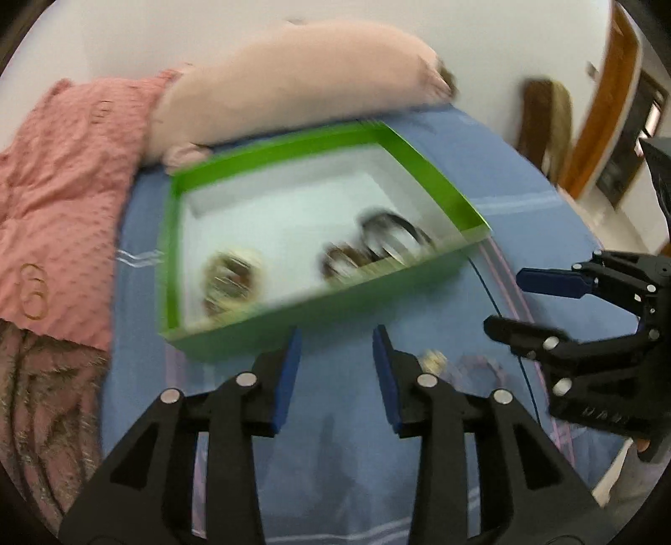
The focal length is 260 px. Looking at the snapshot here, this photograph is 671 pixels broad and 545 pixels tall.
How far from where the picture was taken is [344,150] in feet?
1.015

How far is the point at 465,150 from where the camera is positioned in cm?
41.2

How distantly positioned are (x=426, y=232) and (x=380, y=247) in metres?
0.061

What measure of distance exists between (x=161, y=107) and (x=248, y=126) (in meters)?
0.190

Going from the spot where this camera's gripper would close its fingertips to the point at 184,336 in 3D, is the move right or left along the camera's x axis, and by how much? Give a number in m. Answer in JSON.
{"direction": "left", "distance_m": 0.102}

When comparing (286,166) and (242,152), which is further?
(286,166)

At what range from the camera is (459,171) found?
367 millimetres

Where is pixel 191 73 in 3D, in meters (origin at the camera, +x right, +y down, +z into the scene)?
(-0.278, -0.376, 0.334)

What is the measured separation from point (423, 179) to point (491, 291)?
146mm

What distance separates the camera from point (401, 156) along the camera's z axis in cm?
29.6

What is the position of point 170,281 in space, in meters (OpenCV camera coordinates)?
(-0.138, 0.012, 0.183)

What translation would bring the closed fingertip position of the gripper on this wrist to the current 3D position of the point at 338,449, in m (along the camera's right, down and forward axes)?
(0.002, 0.107, 0.034)

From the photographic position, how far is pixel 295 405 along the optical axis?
18.5cm

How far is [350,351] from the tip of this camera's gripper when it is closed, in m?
0.091

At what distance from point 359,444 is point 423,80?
0.579 metres

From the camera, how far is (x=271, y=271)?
25.8cm

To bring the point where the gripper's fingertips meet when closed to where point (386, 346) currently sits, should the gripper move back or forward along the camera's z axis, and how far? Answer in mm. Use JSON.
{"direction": "back", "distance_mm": 32}

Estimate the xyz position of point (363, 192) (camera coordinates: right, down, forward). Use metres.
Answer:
(0.037, -0.097, 0.326)

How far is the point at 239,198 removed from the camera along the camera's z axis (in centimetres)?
30.7

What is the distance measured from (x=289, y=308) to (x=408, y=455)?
15.1 cm

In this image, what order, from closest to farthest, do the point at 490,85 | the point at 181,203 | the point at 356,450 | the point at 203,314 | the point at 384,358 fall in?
1. the point at 384,358
2. the point at 356,450
3. the point at 203,314
4. the point at 181,203
5. the point at 490,85

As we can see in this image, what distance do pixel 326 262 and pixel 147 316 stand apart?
0.208 meters

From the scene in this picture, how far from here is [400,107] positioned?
0.456 m

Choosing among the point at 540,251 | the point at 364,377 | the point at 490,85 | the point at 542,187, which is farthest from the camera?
the point at 490,85

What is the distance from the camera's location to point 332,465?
15.6cm

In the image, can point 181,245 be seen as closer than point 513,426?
No

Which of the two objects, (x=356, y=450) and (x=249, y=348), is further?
(x=249, y=348)
